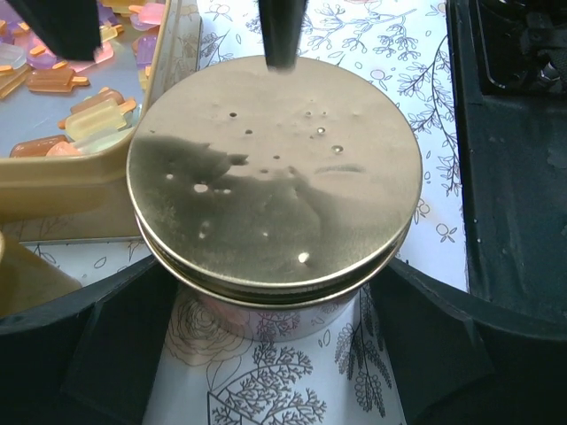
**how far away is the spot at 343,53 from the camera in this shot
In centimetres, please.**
22.4 centimeters.

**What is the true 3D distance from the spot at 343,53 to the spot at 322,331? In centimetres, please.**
17.6 centimeters.

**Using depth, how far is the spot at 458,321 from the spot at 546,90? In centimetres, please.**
20.0 centimeters.

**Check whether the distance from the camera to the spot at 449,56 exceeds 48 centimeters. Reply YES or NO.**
NO.

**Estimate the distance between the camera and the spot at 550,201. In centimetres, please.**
17.2 centimeters.

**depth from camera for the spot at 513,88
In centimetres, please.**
20.5 centimeters.

